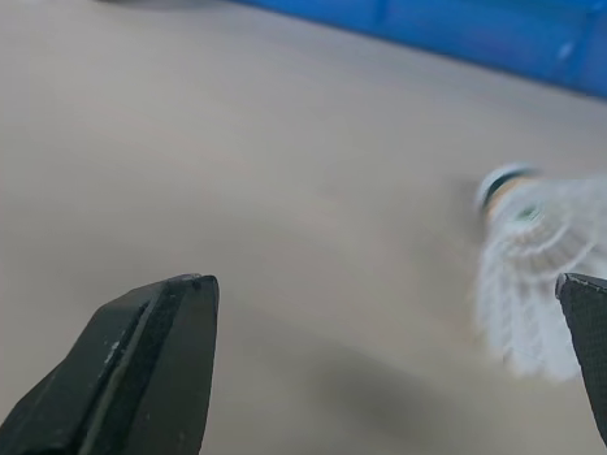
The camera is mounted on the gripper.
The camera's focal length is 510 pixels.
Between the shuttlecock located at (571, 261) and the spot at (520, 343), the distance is 4 cm.
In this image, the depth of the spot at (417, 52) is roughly 33 cm.
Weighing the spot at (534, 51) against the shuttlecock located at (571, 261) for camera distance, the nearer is the shuttlecock located at (571, 261).
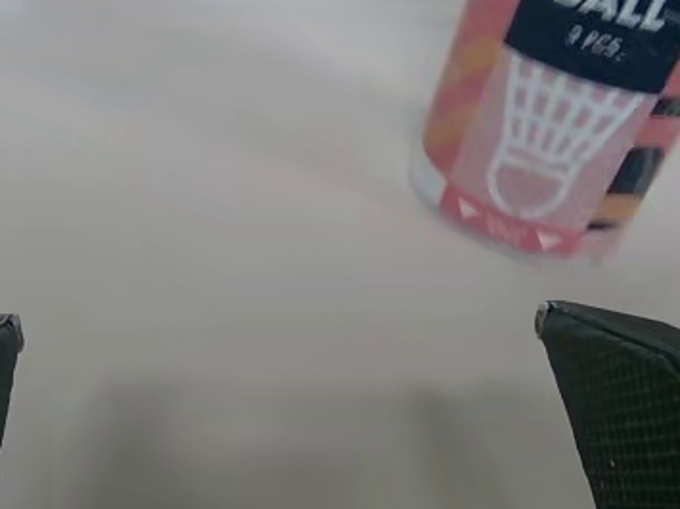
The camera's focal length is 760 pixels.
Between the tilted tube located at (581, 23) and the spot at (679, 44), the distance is 2 cm.
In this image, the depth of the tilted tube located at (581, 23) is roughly 18 cm.
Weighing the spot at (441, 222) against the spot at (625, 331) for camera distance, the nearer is the spot at (625, 331).
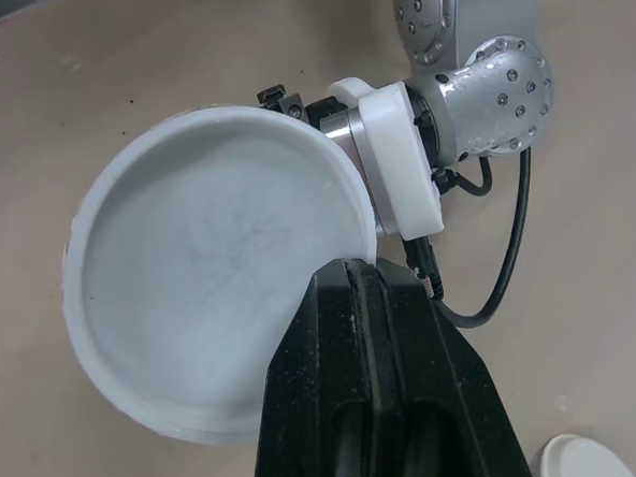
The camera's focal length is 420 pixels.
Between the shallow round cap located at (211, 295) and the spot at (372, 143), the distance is 8 cm.
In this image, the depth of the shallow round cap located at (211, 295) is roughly 10 cm.
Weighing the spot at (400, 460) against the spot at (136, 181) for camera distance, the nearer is the spot at (400, 460).
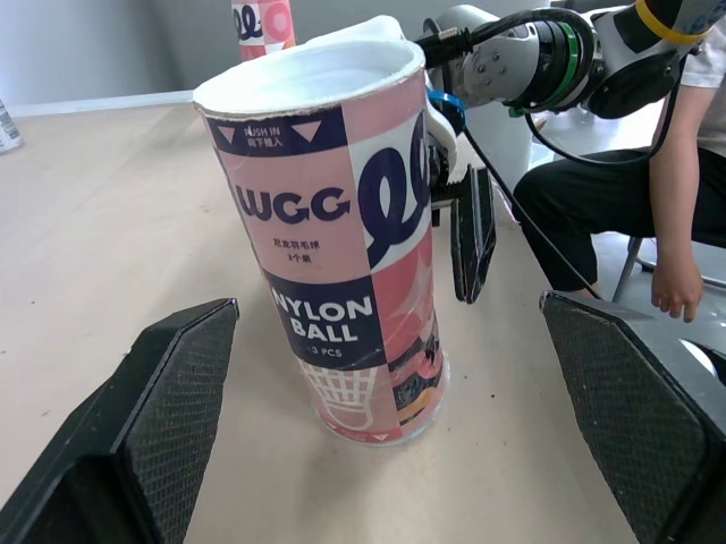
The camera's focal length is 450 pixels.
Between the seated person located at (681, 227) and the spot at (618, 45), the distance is 75 cm.
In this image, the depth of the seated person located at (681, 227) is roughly 88 cm.
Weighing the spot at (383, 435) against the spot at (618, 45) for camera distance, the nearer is the spot at (383, 435).
